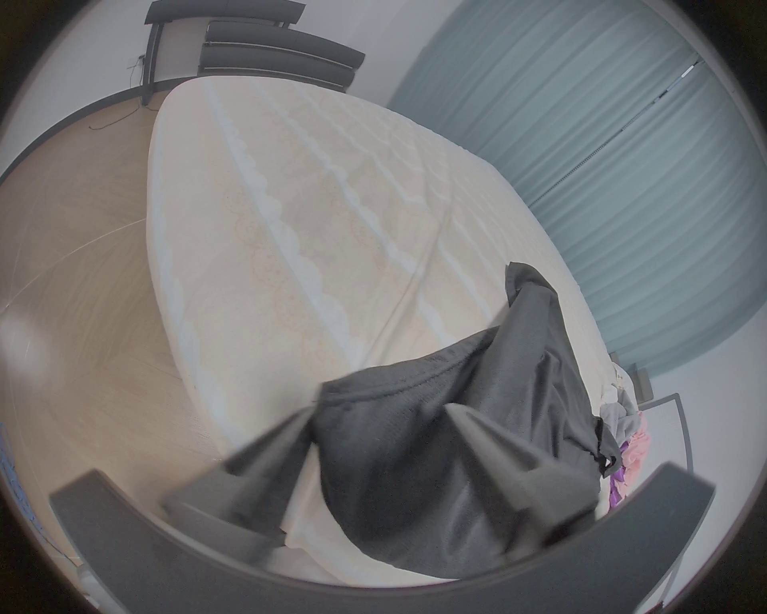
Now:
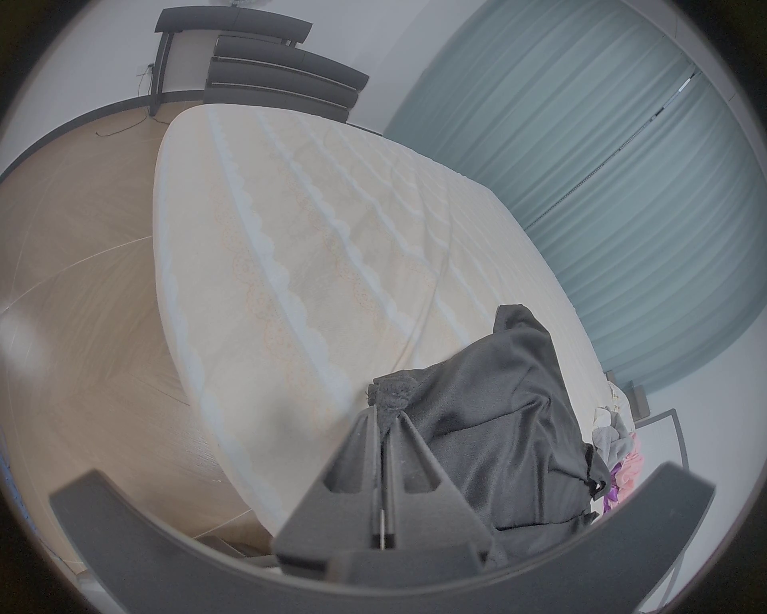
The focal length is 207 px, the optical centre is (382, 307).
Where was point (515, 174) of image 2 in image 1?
[517, 151]
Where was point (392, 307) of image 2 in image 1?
[393, 246]
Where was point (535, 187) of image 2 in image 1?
[538, 164]
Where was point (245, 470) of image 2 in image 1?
[220, 414]
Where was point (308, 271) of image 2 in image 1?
[302, 205]
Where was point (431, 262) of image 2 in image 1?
[433, 212]
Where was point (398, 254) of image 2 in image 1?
[398, 200]
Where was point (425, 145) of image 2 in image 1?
[424, 123]
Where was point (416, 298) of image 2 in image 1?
[418, 241]
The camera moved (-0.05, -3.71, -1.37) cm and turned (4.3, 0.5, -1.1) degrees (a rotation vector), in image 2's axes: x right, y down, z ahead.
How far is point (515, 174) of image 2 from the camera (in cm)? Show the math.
Same point in image 1: (517, 151)
Lens distortion: too large to triangulate
Estimated depth ≈ 116.7 cm
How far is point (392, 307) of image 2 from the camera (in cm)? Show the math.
Same point in image 1: (393, 246)
Lens distortion: small
Without the rotation = (393, 246) rotated by (-4.3, -0.5, 1.1) degrees = (392, 263)
Parallax in y = 263 − 307 = -44 px
Pixels from centre = 263 − 307 = -44 px
Depth = (focal length × move down − pixels from centre × move ahead) ÷ parallax = (207 × (-3.71) − (-44) × (-1.37)) ÷ (-44) = (-767.97 − 60.28) ÷ (-44) = -828.25 ÷ (-44) = 18.8 cm
